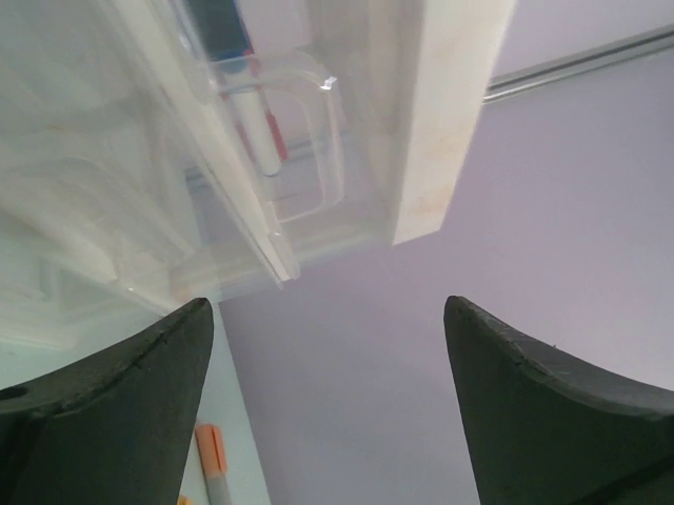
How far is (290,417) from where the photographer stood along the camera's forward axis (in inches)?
25.89

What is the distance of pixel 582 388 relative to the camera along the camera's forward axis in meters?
0.07

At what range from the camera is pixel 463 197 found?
732 mm

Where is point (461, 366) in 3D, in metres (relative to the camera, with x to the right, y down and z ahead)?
(0.036, 0.033, 0.130)

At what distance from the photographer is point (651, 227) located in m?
0.71

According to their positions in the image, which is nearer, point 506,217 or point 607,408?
point 607,408

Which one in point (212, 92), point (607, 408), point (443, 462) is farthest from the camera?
point (443, 462)

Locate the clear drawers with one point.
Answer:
(256, 126)

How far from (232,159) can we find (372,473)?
61.2 cm

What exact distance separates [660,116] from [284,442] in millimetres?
808

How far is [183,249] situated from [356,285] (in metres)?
0.49

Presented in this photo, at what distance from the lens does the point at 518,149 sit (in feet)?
2.46

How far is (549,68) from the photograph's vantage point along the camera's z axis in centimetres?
76.9

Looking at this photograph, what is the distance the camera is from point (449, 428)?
25.86 inches

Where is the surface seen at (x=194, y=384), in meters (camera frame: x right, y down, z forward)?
(-0.039, 0.036, 0.122)

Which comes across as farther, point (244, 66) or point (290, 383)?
point (290, 383)

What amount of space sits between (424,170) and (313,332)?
0.53 metres

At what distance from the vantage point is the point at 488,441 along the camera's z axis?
10.9 cm
